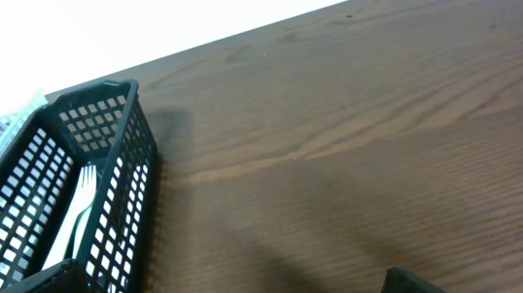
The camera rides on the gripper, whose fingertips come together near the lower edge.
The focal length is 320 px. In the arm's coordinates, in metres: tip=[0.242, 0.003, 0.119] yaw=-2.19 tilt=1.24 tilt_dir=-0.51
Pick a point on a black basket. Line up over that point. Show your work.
Black basket: at (89, 129)
Spot straight below the gripper: below the picture
Gap right in the picture ≈ -0.197 m
Gap up in the picture ≈ 0.250 m
Picture right, in the arm's axes = (cos(yaw), sin(yaw)) = (cos(-2.19), sin(-2.19)) = (-0.580, -0.814)
Picture up, in the arm's axes = (-sin(yaw), cos(yaw)) = (0.814, -0.580)
Move = gap right × picture right + gap up × picture up = -0.197 × (-0.580, -0.814) + 0.250 × (0.814, -0.580) = (0.318, 0.015) m
Goal = tip + move = (0.242, 0.003) + (0.318, 0.015) = (0.560, 0.018) m
Length of the move = √(0.318² + 0.015²) = 0.318 m
Lined up before moving (within 0.02 m)? 0.318 ≥ 0.02, so no
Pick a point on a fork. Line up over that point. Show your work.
Fork: at (87, 180)
Spot straight below the gripper: below the picture
Gap right in the picture ≈ -0.199 m
Gap up in the picture ≈ 0.192 m
Picture right, in the arm's axes = (cos(yaw), sin(yaw)) = (cos(-2.19), sin(-2.19)) = (-0.580, -0.814)
Picture up, in the arm's axes = (-sin(yaw), cos(yaw)) = (0.814, -0.580)
Move = gap right × picture right + gap up × picture up = -0.199 × (-0.580, -0.814) + 0.192 × (0.814, -0.580) = (0.272, 0.051) m
Goal = tip + move = (0.242, 0.003) + (0.272, 0.051) = (0.514, 0.054) m
Length of the move = √(0.272² + 0.051²) = 0.277 m
Lined up before moving (within 0.02 m)? 0.277 ≥ 0.02, so no
